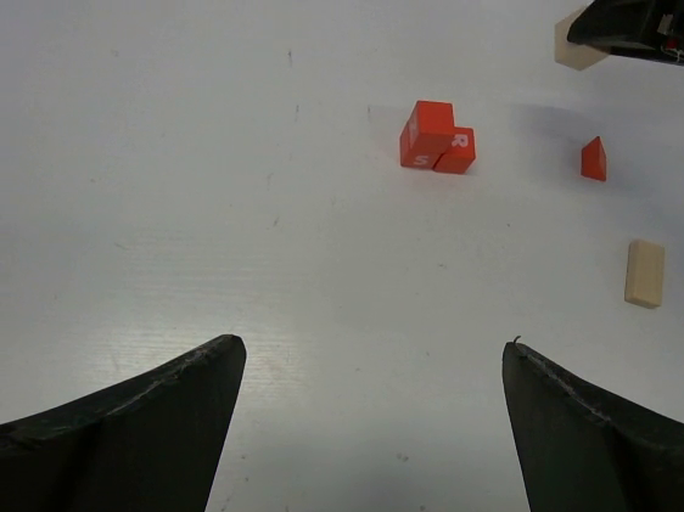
Viewed upside down, would the red block at x=458, y=158 look lower in the photo than the long tan block at x=645, y=256?
=> yes
Rotate the picture so its right edge becomes the top. Is the red block at x=458, y=158 now below or above the long tan block at x=645, y=256?
=> below
To avoid crossing, the arm entering from the image's left edge should take which object, the red block at x=458, y=158 or the long tan block at x=645, y=256?
=> the red block
